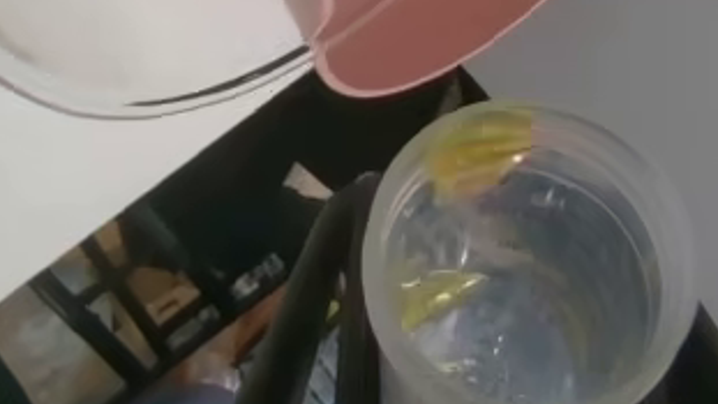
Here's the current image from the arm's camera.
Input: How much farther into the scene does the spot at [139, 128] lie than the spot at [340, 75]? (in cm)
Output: 10.7
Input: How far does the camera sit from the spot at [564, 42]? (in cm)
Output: 53.0
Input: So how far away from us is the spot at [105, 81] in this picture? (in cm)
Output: 28.0
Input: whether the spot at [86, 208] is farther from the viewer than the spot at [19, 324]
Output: No.
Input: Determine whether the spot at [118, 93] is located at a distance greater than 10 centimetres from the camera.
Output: Yes.
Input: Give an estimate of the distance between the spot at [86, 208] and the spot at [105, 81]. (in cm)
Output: 8.8
